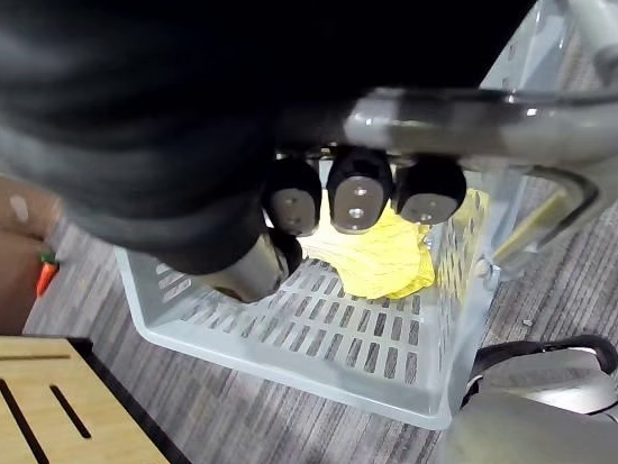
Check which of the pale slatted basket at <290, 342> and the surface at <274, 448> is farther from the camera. The surface at <274, 448>.
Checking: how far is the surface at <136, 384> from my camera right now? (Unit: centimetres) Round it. Approximately 90cm.
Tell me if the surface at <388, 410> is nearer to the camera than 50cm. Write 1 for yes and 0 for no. 1
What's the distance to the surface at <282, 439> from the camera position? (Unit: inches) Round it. Approximately 28in.
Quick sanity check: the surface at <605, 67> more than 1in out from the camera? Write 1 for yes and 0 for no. 1
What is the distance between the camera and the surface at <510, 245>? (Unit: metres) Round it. Approximately 0.11m.
